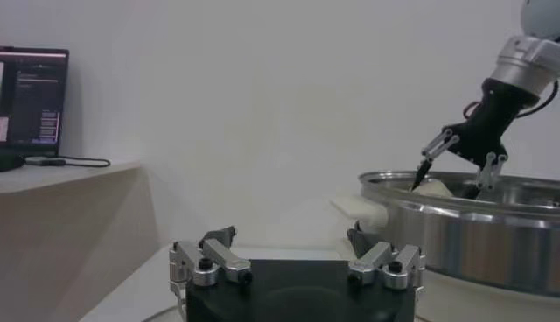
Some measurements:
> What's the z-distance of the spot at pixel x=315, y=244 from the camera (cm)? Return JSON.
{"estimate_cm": 70.2}
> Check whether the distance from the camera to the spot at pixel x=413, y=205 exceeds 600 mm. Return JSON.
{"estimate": false}
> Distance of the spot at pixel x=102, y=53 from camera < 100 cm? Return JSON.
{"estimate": true}
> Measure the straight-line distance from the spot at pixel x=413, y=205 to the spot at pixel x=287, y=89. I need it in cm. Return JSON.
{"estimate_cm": 44.8}
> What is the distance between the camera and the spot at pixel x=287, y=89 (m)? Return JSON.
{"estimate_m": 0.664}
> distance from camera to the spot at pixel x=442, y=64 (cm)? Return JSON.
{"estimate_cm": 64.1}
